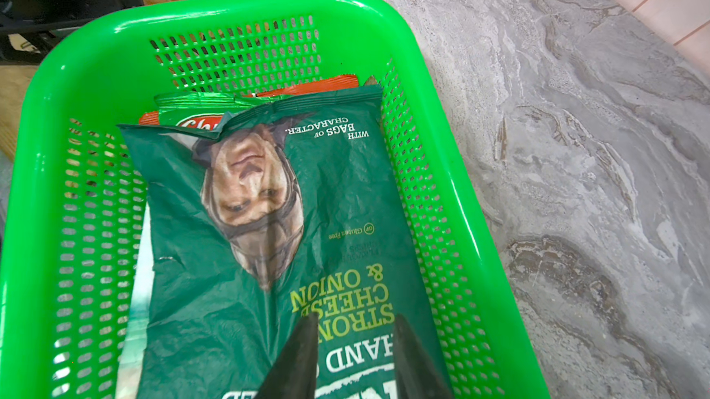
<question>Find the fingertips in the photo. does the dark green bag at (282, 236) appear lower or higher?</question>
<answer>The dark green bag at (282, 236) is higher in the photo.</answer>
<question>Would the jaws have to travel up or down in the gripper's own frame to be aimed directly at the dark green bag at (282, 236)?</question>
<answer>Go down.</answer>
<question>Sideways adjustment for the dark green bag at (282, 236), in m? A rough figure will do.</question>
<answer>My estimate is 0.05 m left.</answer>
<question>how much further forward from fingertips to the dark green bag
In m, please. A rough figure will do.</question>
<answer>0.08 m ahead.</answer>
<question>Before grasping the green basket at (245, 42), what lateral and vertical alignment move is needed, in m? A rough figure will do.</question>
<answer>Shift it 0.09 m left and 0.08 m up.</answer>
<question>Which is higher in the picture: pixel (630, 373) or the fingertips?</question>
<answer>In the picture, the fingertips appear higher than pixel (630, 373).</answer>
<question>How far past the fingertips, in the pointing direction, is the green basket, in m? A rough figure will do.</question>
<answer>0.18 m.</answer>
